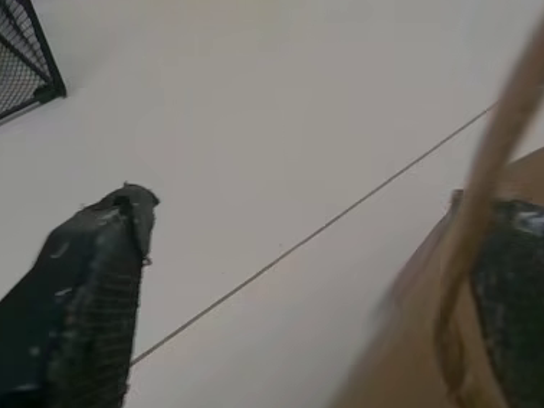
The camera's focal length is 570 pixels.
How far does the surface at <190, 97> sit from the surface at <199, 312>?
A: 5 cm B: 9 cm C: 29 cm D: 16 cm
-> D
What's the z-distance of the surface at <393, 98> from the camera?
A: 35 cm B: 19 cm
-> A
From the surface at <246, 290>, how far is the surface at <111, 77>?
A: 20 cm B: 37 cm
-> A
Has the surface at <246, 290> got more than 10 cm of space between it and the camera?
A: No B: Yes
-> B
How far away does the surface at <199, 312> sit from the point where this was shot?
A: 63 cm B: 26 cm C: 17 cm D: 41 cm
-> B
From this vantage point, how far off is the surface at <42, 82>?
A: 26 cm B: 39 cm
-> B
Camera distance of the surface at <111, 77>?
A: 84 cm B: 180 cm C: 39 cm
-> C
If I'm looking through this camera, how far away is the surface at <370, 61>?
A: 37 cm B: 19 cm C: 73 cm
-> A
